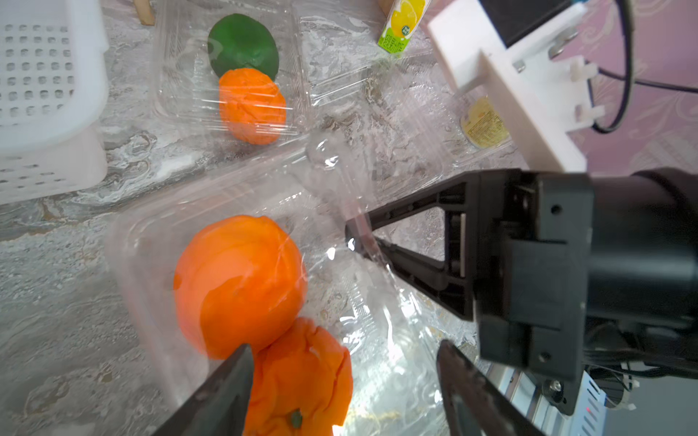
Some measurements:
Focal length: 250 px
Within the frame, could more equal-width items be lined up side by side to the right of the bright orange located at <241, 280> than to its left? Yes.
If the green fruit located at <241, 41> is ranked as less distant from the camera than the bright orange located at <241, 280>, is that ranking correct or wrong? Wrong.
To close the horizontal gap between the green fruit located at <241, 41> and the gripper by moving only the gripper, should it be shifted left or right? Left.
